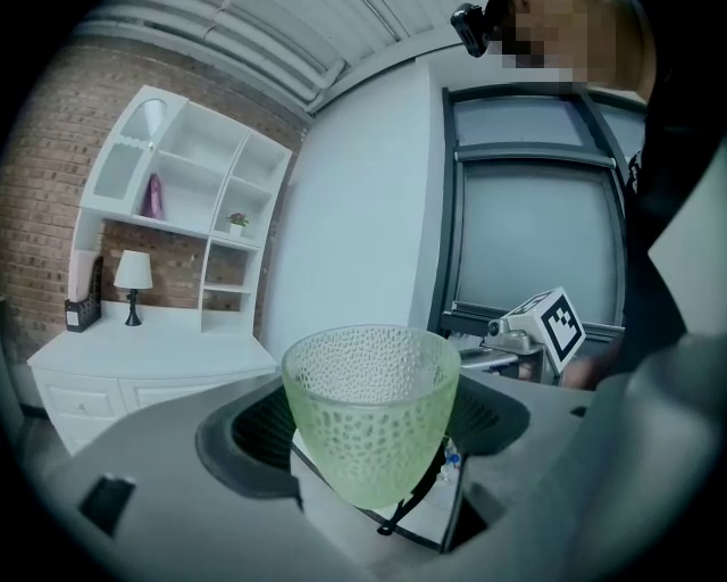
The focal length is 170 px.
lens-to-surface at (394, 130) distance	615 mm
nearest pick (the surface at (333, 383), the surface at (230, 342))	the surface at (333, 383)
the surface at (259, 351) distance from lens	699 mm
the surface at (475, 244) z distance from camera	699 mm
